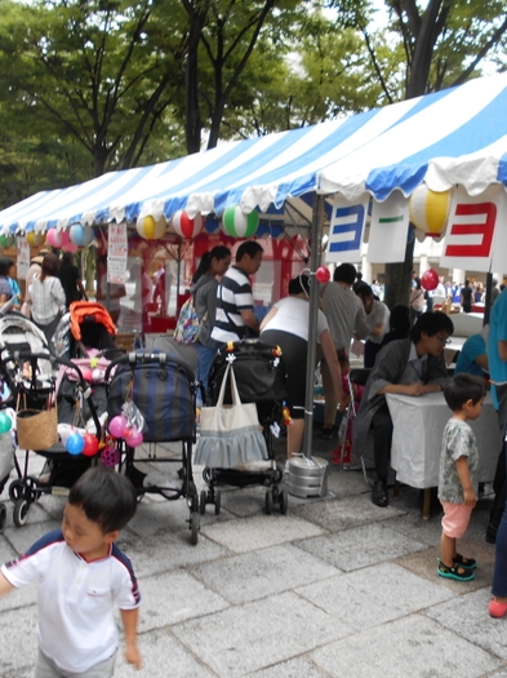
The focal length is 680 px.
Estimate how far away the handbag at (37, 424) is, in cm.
421.5
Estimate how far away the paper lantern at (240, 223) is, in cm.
568.2
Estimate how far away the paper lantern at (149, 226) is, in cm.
770.9
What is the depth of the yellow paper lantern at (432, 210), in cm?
415.6
